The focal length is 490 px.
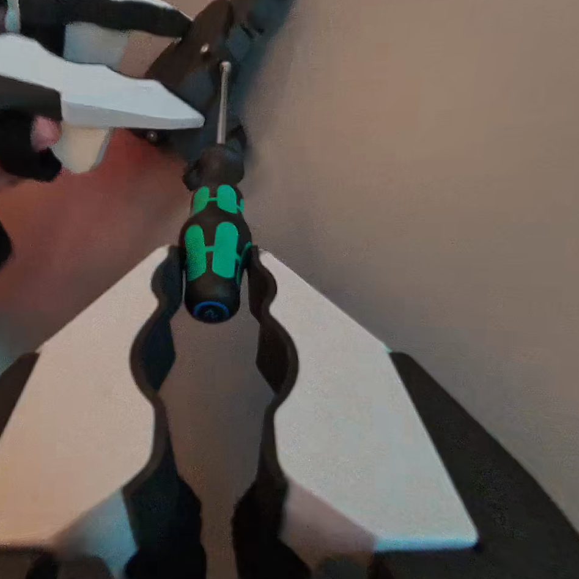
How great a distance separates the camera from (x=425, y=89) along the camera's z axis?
0.607ft

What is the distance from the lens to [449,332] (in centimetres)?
15.2

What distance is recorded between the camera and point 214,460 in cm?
18.8

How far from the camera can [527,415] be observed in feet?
0.438

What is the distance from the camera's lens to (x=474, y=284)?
0.152 m

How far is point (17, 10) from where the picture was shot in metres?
0.230

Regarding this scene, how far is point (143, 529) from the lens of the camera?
6.9 centimetres
